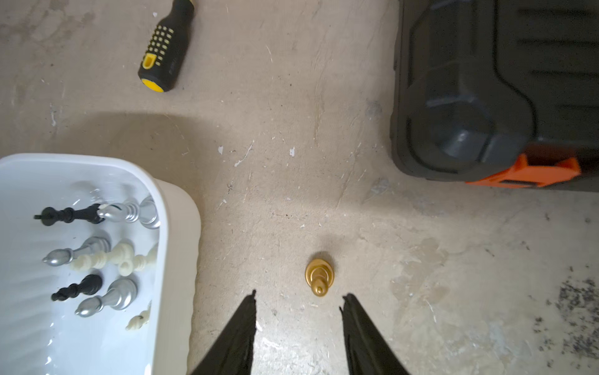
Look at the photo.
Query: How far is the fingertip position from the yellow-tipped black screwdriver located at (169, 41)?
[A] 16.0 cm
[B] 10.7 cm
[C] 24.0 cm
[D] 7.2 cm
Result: C
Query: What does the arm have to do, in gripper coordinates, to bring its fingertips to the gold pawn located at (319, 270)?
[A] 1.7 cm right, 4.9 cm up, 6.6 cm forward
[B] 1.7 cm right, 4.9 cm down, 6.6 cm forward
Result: B
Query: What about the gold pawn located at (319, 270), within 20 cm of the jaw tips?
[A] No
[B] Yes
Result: B
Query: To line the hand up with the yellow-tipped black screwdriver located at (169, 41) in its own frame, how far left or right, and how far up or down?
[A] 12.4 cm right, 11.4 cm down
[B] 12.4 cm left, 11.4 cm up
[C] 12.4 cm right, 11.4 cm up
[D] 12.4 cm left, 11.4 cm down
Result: B
